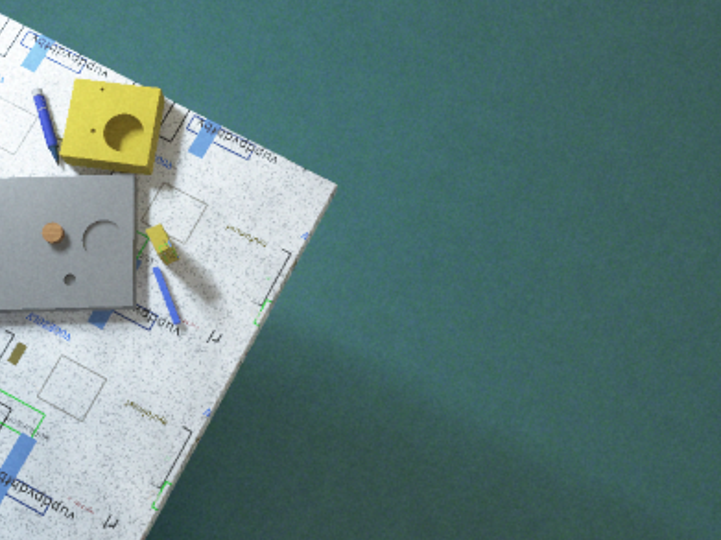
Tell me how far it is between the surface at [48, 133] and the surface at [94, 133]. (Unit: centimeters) 6.7
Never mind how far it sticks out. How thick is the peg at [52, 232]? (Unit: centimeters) 2.5
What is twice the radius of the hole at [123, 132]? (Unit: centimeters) 5.2
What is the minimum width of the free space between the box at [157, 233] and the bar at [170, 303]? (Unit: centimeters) 0.8
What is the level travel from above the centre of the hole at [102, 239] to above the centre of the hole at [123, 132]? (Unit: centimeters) 13.9
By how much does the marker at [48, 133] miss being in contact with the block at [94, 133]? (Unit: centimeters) 0.8
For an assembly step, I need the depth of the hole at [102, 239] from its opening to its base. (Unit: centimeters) 0.4
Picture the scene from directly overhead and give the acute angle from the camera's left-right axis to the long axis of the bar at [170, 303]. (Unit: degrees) 67
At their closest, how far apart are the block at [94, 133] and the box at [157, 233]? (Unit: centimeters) 8.6
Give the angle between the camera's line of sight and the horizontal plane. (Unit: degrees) 75
